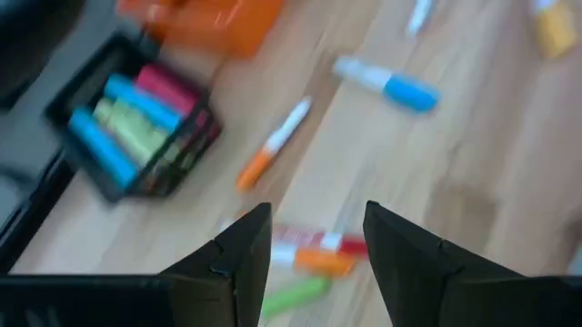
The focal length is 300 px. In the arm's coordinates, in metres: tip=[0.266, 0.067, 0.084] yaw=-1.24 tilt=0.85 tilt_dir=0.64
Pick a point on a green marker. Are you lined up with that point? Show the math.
Green marker: at (289, 298)
Where the gripper would land if it went straight down: (356, 253)
Error right in the picture ≈ -0.045 m
Error up in the picture ≈ -0.025 m
Picture right, in the arm's axes = (cos(yaw), sin(yaw)) = (cos(-1.24), sin(-1.24)) = (0.325, -0.946)
Picture up, in the arm's axes = (-sin(yaw), cos(yaw)) = (0.946, 0.325)
Move = error right × picture right + error up × picture up = -0.045 × (0.325, -0.946) + (-0.025) × (0.946, 0.325) = (-0.038, 0.034) m
Goal = tip + move = (0.266, 0.067) + (-0.038, 0.034) = (0.228, 0.101) m
Length of the move = √((-0.038)² + 0.034²) = 0.051 m
Lined up (within 0.02 m)? 0.051 ≥ 0.02, so no
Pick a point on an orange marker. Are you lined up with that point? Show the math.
Orange marker: at (259, 163)
Where the gripper would land if it went straight down: (356, 253)
Error right in the picture ≈ -0.066 m
Error up in the picture ≈ 0.072 m
Picture right, in the arm's axes = (cos(yaw), sin(yaw)) = (cos(-1.24), sin(-1.24)) = (0.325, -0.946)
Picture up, in the arm's axes = (-sin(yaw), cos(yaw)) = (0.946, 0.325)
Move = error right × picture right + error up × picture up = -0.066 × (0.325, -0.946) + 0.072 × (0.946, 0.325) = (0.047, 0.086) m
Goal = tip + move = (0.266, 0.067) + (0.047, 0.086) = (0.313, 0.153) m
Length of the move = √(0.047² + 0.086²) = 0.098 m
Lined up (within 0.02 m)? 0.098 ≥ 0.02, so no
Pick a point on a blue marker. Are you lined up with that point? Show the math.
Blue marker: at (411, 94)
Where the gripper would land if it went straight down: (356, 253)
Error right in the picture ≈ 0.050 m
Error up in the picture ≈ 0.106 m
Picture right, in the arm's axes = (cos(yaw), sin(yaw)) = (cos(-1.24), sin(-1.24)) = (0.325, -0.946)
Picture up, in the arm's axes = (-sin(yaw), cos(yaw)) = (0.946, 0.325)
Move = error right × picture right + error up × picture up = 0.050 × (0.325, -0.946) + 0.106 × (0.946, 0.325) = (0.117, -0.013) m
Goal = tip + move = (0.266, 0.067) + (0.117, -0.013) = (0.383, 0.054) m
Length of the move = √(0.117² + (-0.013)²) = 0.118 m
Lined up (within 0.02 m)? 0.118 ≥ 0.02, so no
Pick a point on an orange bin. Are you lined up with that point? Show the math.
Orange bin: at (223, 26)
Where the gripper would land if it went straight down: (356, 253)
Error right in the picture ≈ -0.079 m
Error up in the picture ≈ 0.171 m
Picture right, in the arm's axes = (cos(yaw), sin(yaw)) = (cos(-1.24), sin(-1.24)) = (0.325, -0.946)
Picture up, in the arm's axes = (-sin(yaw), cos(yaw)) = (0.946, 0.325)
Move = error right × picture right + error up × picture up = -0.079 × (0.325, -0.946) + 0.171 × (0.946, 0.325) = (0.136, 0.130) m
Goal = tip + move = (0.266, 0.067) + (0.136, 0.130) = (0.402, 0.197) m
Length of the move = √(0.136² + 0.130²) = 0.188 m
Lined up (within 0.02 m)? 0.188 ≥ 0.02, so no
